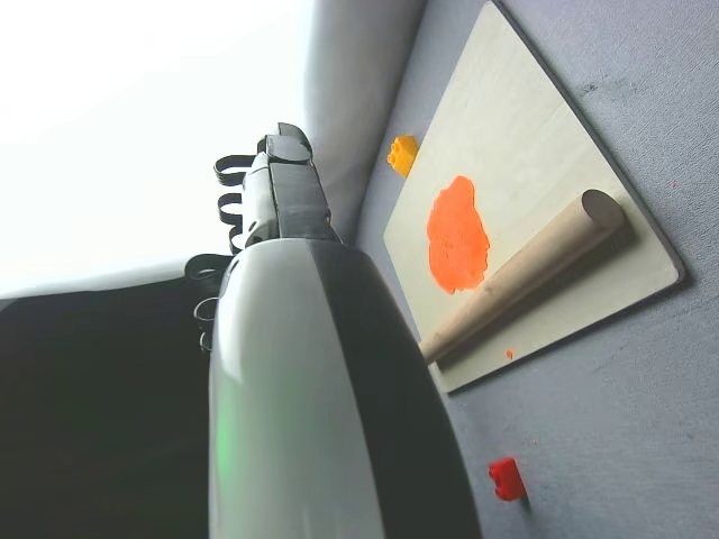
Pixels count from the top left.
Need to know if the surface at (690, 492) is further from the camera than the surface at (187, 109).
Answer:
No
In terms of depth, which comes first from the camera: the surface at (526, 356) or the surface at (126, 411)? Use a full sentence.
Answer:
For the surface at (526, 356) versus the surface at (126, 411), closer to the camera is the surface at (526, 356).
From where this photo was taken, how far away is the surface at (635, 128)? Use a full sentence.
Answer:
The range from the camera to the surface at (635, 128) is 18.8 cm.
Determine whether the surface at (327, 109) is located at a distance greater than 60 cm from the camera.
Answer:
No
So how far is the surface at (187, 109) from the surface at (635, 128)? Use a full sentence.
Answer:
distance from the surface at (187, 109) to the surface at (635, 128) is roughly 38.9 cm
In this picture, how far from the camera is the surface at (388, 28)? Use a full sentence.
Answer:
From where the picture was taken, the surface at (388, 28) is about 34.8 cm away.
